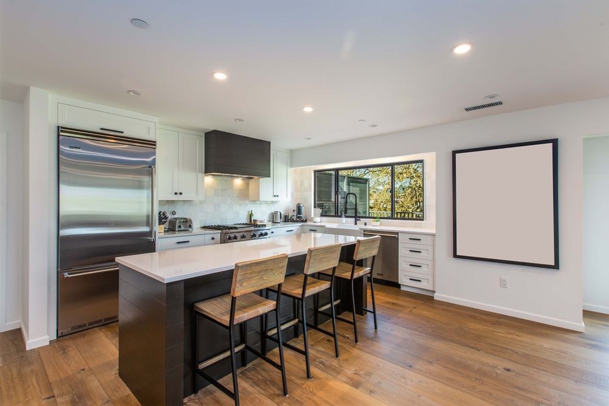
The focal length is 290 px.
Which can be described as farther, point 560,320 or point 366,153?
point 366,153

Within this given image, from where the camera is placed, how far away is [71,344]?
2.66 m

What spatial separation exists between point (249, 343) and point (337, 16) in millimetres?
2346

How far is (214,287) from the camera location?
81.2 inches

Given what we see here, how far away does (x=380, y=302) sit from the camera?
3.77 metres

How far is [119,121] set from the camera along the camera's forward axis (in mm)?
3186

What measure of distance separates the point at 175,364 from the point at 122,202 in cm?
210

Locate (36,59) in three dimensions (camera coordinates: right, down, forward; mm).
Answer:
(-1955, -1050, 2109)

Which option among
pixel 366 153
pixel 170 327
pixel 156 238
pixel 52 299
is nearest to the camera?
pixel 170 327

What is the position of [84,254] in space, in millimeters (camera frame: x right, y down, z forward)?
(-2193, 516, 2877)

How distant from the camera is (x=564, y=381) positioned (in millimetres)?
2102

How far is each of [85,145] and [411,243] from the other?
4.09 m

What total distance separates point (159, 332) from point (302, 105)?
2.45 m

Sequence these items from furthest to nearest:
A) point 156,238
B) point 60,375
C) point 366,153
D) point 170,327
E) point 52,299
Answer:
1. point 366,153
2. point 156,238
3. point 52,299
4. point 60,375
5. point 170,327

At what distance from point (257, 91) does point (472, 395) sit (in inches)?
115

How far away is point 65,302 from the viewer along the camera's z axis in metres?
2.80

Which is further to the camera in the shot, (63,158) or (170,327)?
(63,158)

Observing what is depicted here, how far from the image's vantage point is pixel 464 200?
11.9 feet

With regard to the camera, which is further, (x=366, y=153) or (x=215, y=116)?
(x=366, y=153)

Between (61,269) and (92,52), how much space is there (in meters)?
2.03

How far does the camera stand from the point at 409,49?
1.98 metres

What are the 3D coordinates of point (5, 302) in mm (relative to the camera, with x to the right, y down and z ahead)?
(-3050, 1020, 2949)

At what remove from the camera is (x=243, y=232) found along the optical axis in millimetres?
4363
